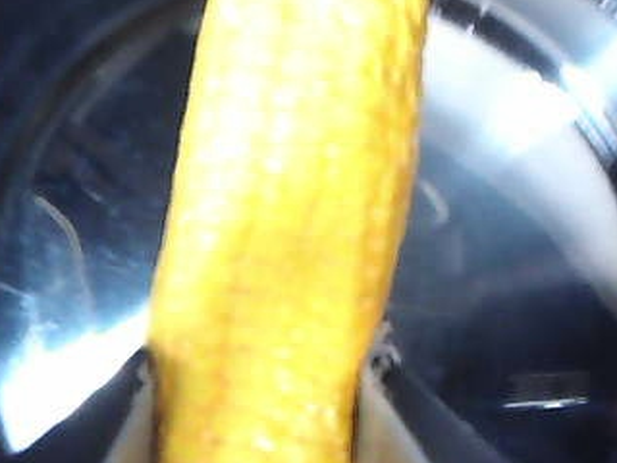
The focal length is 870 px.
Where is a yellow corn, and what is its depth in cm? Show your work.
Location: (299, 128)
Edge pixels: (167, 229), (394, 263)
Size in the image = sqrt((394 - 167)^2 + (263 - 229)^2) = 230 px
True size: about 3.3 cm
Distance from the camera = focal length * true size / size in the image = 870 * 3.3 / 230 = 12.5 cm
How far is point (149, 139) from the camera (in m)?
0.18
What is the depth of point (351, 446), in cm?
12.9
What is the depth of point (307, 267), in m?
0.12
